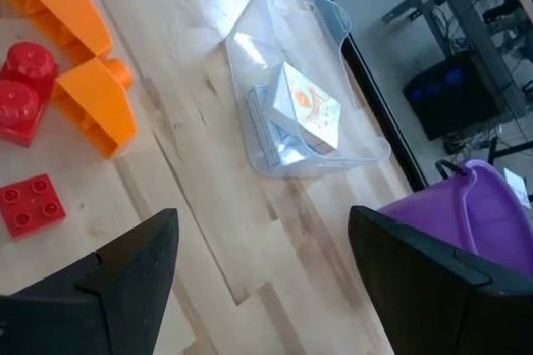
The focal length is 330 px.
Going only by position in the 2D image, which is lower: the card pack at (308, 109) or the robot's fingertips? the robot's fingertips
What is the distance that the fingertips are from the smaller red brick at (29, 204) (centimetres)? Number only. 16.9
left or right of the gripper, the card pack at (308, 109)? right
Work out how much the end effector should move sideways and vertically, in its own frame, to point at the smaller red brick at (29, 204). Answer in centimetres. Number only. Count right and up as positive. -14.1, -3.6
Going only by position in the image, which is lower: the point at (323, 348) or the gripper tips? the point at (323, 348)
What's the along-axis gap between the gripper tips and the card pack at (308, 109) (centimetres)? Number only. 26.0
